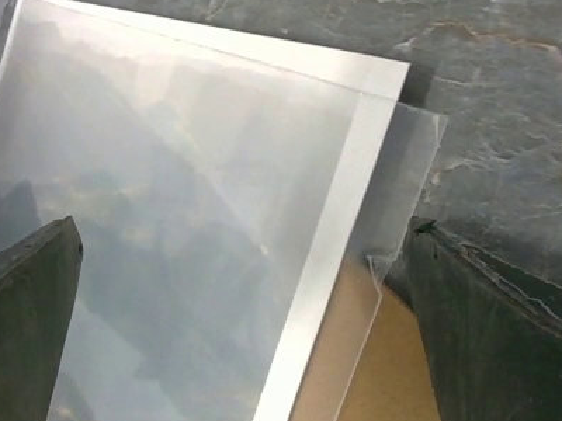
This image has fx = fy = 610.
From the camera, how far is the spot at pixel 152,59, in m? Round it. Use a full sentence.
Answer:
Seen from the camera, the spot at pixel 152,59 lies at a depth of 0.25 meters.
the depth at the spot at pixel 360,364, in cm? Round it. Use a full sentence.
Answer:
From the viewpoint of this photo, the spot at pixel 360,364 is 17 centimeters away.
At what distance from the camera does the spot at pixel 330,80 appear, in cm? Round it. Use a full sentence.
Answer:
In camera coordinates, the spot at pixel 330,80 has a depth of 18 centimeters.
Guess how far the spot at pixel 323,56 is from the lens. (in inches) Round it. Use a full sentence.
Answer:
The z-distance from the camera to the spot at pixel 323,56 is 7 inches.
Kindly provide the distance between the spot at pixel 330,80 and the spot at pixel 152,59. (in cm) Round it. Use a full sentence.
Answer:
The direct distance between the spot at pixel 330,80 and the spot at pixel 152,59 works out to 10 centimeters.
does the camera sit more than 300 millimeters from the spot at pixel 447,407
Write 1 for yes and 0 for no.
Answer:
0
